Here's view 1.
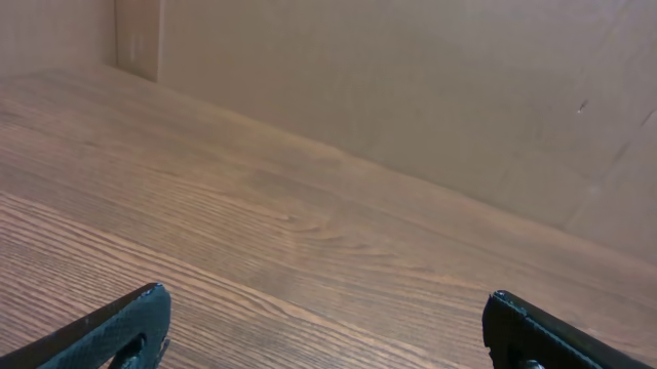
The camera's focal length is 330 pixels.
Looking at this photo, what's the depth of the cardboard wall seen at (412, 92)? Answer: 22 inches
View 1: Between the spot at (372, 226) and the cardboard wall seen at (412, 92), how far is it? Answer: 10 inches
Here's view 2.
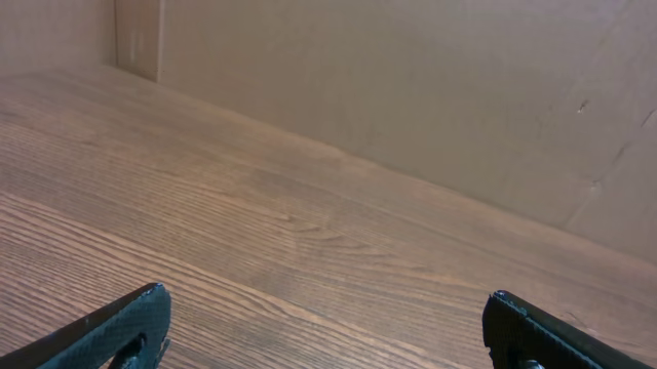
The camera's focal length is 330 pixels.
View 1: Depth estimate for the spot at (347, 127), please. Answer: 24 inches
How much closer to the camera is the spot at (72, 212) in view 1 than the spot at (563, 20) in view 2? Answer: 7 inches
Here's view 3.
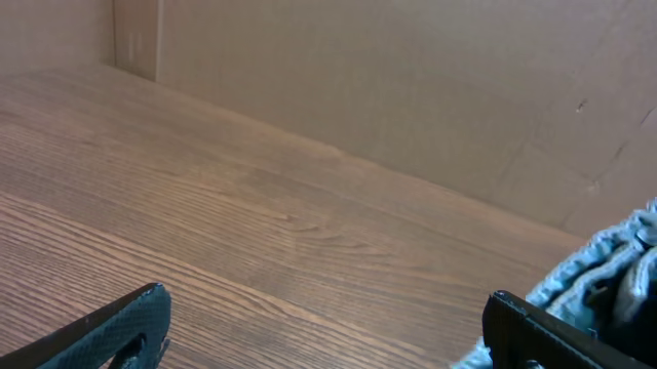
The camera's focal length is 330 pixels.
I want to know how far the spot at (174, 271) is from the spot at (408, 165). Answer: 18 inches
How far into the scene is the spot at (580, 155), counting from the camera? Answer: 22 inches
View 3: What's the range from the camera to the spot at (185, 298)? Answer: 11 inches
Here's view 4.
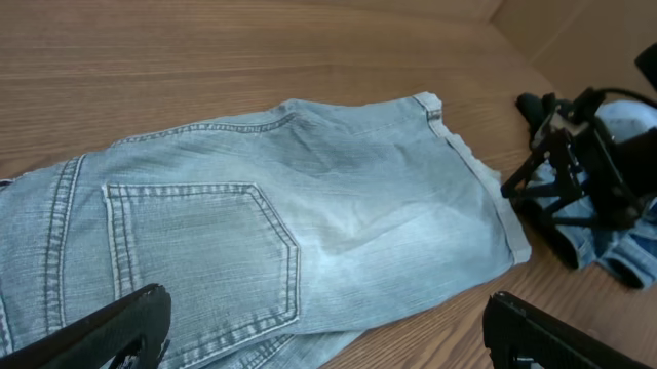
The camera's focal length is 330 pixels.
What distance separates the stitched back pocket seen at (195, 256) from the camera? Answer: 9 inches
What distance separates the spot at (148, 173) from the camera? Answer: 10 inches
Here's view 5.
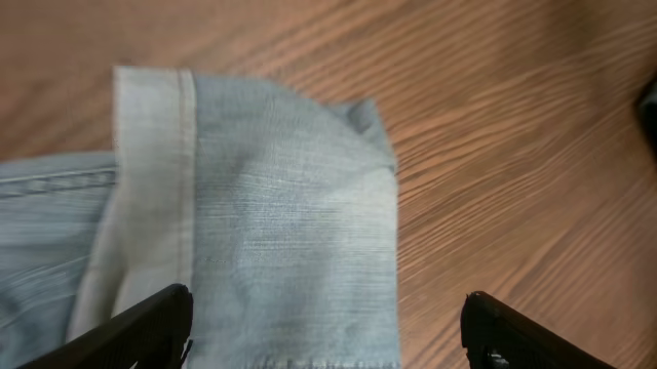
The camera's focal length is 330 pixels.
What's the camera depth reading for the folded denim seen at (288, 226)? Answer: 8 inches
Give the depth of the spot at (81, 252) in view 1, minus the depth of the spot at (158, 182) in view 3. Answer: -4 inches
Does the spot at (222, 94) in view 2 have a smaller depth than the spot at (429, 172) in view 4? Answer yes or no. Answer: no
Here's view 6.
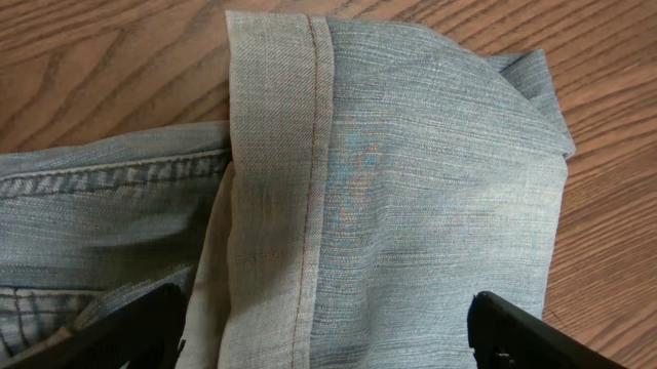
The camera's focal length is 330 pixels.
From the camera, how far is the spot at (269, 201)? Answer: 5 inches
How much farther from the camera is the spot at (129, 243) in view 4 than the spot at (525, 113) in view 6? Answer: 3 inches
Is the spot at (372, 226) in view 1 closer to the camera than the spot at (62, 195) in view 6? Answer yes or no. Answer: no
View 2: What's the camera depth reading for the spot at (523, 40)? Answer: 20 inches
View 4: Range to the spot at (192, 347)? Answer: 8 inches
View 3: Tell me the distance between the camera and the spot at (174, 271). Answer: 11 inches
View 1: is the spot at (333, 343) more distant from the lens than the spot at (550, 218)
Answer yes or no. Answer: no
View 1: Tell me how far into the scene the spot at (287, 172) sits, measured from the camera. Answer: 20 inches
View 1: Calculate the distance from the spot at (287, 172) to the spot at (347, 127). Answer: 7 inches
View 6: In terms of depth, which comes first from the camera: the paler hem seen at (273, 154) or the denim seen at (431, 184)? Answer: the paler hem
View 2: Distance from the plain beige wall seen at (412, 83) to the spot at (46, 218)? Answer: 20 inches
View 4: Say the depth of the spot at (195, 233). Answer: 9 inches
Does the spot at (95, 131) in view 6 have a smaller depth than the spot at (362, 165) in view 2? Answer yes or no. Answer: yes
